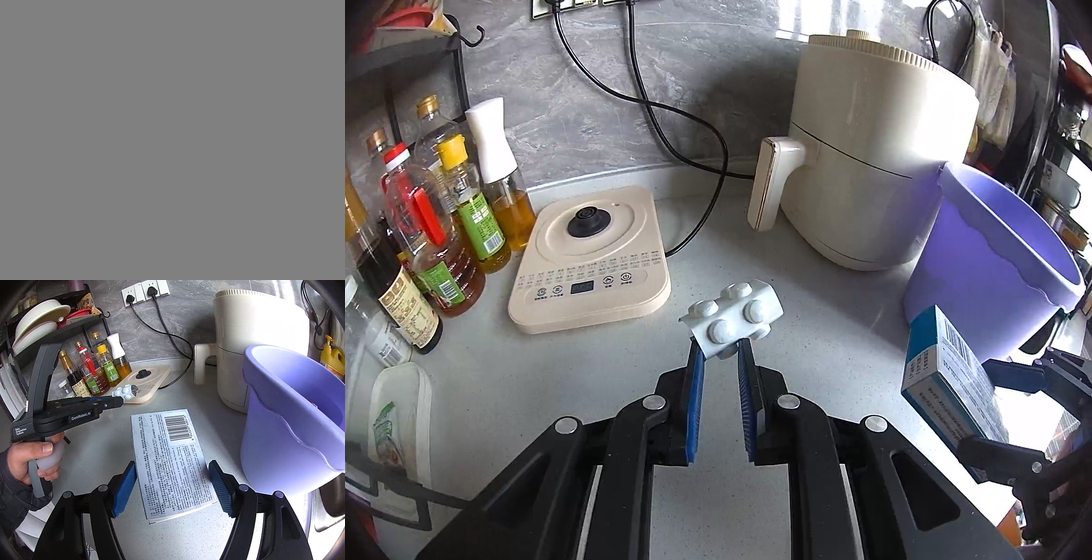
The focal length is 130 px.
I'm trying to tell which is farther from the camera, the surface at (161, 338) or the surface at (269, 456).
The surface at (161, 338).
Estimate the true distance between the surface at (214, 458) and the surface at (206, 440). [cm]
4.0 centimeters.
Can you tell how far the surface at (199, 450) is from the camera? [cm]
12.3 centimeters.
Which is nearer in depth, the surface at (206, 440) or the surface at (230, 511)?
The surface at (230, 511).
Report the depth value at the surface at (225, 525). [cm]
13.5 centimeters.
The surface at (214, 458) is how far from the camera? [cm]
21.3 centimeters.
